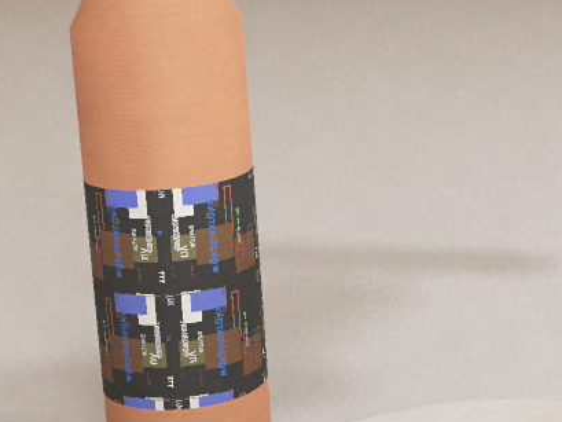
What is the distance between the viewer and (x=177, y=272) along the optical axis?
78.6cm

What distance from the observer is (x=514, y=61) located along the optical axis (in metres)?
2.117

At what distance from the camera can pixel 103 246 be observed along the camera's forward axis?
79.8 centimetres

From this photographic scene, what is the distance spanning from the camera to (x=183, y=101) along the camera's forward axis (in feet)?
2.518

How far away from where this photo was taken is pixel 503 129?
1657 mm

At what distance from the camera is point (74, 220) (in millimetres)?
1387

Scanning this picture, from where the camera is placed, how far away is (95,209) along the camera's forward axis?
2.617ft

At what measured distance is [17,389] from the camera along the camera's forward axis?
0.970 metres

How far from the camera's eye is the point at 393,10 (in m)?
2.782
